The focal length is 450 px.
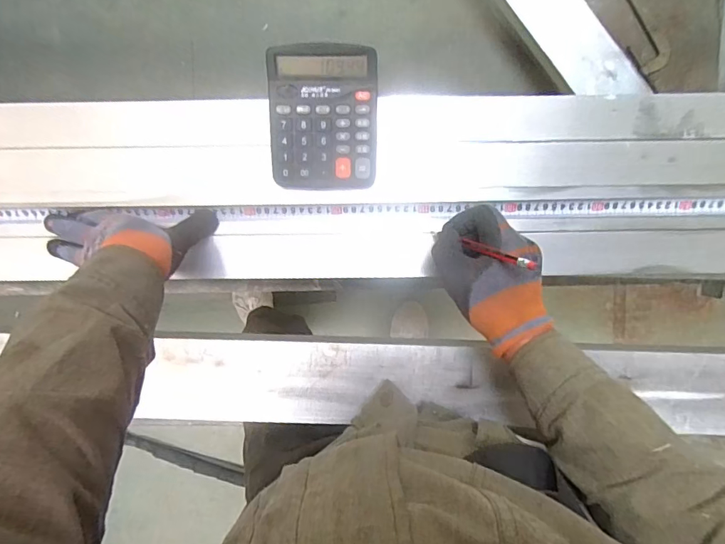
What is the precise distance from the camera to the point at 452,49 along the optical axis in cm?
125.9

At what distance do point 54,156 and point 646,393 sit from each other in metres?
0.810

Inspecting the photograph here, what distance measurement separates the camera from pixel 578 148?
1.690ft

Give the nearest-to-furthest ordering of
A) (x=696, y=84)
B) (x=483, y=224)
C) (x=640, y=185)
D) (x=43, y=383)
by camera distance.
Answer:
(x=43, y=383) < (x=483, y=224) < (x=640, y=185) < (x=696, y=84)

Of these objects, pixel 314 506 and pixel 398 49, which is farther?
pixel 398 49

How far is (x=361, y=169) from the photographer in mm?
502

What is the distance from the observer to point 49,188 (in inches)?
23.64

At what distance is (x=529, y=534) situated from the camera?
0.689 ft

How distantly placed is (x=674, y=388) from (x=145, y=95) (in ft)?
4.534

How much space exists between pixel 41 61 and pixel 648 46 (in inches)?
65.32

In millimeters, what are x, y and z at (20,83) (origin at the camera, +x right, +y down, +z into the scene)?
(-934, -516, 1233)

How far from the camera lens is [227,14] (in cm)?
124.7

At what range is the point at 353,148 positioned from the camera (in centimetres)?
49.5

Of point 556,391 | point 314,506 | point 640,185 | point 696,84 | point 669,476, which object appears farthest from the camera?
point 696,84

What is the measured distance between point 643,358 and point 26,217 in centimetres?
74.9

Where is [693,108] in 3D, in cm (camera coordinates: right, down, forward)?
(36.9, -18.2, 50.4)

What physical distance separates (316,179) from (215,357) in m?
0.246

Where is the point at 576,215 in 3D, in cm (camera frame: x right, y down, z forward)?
(24.5, -6.4, 51.7)

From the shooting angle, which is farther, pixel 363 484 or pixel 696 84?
pixel 696 84

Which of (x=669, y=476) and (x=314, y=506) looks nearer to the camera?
(x=314, y=506)

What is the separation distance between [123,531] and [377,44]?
1.587 metres

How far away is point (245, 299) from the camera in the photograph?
4.083ft

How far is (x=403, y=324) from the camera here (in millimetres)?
1297
